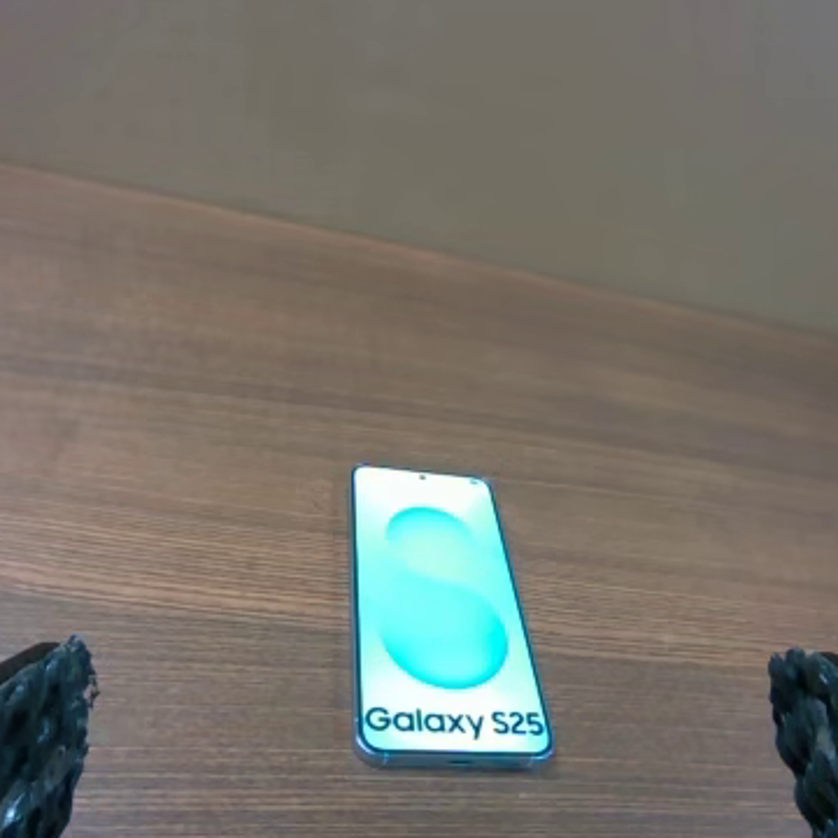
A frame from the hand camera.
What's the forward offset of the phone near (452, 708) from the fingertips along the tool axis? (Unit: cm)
The fingertips would come level with the phone near (452, 708) after a forward move of 12.5 cm.
